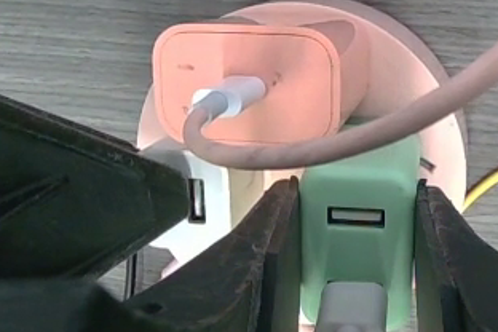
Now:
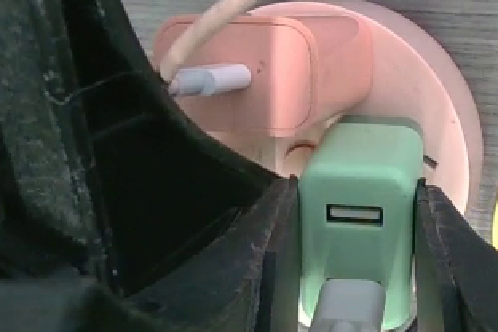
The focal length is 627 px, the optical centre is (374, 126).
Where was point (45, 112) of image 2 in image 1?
moved
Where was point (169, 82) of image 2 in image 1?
moved
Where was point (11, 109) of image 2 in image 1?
moved
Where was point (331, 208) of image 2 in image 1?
moved
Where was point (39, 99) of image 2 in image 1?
moved
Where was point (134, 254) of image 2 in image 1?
out of view
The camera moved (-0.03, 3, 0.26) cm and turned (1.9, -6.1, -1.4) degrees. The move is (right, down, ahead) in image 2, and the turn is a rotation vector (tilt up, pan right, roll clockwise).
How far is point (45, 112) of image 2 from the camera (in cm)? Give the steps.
In image 1: it moved, so can't triangulate
Depth by eye ~ 8.3 cm
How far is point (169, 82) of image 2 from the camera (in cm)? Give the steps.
In image 1: it moved, so can't triangulate
Depth by eye ~ 13.7 cm
